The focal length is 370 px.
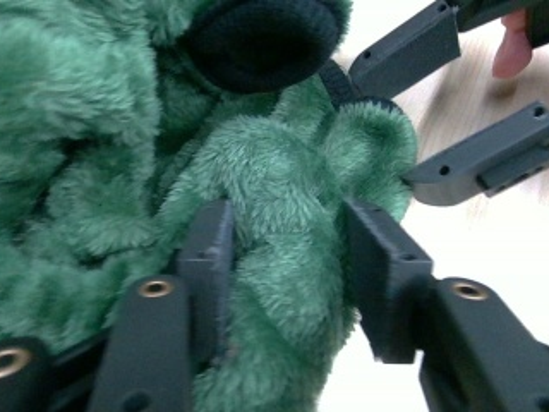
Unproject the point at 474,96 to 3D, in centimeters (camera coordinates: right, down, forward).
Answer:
(9.2, -5.1, 17.7)

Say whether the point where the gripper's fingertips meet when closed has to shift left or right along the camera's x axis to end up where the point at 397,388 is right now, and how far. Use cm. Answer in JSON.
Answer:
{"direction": "right", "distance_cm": 3.3}

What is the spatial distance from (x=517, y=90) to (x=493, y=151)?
103mm

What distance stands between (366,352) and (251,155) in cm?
7.0

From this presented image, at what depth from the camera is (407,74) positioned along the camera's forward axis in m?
0.145

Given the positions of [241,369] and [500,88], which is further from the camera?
[500,88]

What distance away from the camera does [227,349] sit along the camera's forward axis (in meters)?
0.069

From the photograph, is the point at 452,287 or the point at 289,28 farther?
the point at 289,28

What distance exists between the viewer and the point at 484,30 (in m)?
0.202

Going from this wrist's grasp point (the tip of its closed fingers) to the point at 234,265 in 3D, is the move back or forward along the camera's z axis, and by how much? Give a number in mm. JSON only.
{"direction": "back", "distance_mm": 33}

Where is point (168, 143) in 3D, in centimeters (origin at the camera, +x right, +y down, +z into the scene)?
(-3.3, -2.0, 11.6)

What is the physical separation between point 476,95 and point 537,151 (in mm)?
83

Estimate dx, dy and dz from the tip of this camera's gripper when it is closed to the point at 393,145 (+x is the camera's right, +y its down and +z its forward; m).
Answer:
(0.034, -0.027, 0.006)

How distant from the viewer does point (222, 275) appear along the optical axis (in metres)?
0.072

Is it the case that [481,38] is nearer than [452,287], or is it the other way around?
[452,287]

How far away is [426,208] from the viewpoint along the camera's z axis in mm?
144

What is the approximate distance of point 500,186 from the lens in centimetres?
11.0

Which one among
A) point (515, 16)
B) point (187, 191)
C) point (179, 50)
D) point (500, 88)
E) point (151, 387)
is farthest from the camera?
point (500, 88)

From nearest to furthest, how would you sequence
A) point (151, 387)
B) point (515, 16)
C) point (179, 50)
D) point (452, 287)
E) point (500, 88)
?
1. point (151, 387)
2. point (452, 287)
3. point (179, 50)
4. point (515, 16)
5. point (500, 88)

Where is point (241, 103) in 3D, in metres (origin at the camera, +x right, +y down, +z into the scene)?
(-0.012, -0.035, 0.127)

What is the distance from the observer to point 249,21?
0.324ft

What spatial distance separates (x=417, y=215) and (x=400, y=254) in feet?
0.254

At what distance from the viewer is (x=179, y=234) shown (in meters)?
0.086

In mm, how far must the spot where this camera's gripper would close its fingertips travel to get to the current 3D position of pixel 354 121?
42

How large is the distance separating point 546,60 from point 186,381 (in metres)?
0.234

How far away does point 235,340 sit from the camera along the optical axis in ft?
0.230
